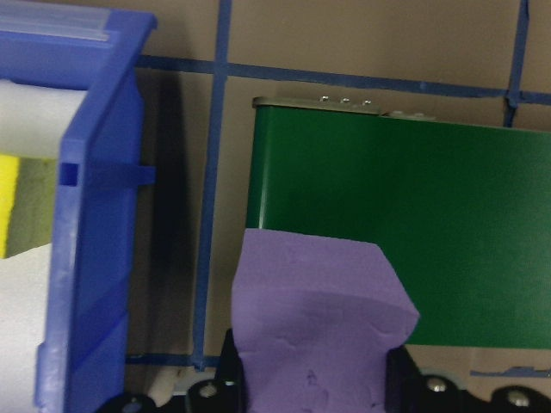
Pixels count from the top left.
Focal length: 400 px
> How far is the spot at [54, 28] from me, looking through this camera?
The camera is 24.3 centimeters from the spot at [54, 28].
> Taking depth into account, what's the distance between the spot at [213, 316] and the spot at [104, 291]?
Roughly 10.4 centimeters.
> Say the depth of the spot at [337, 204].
Roughly 25.7 centimeters.
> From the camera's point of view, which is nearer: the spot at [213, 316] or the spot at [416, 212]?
The spot at [416, 212] is nearer.
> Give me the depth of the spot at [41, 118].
Looks like 27.9 centimeters.
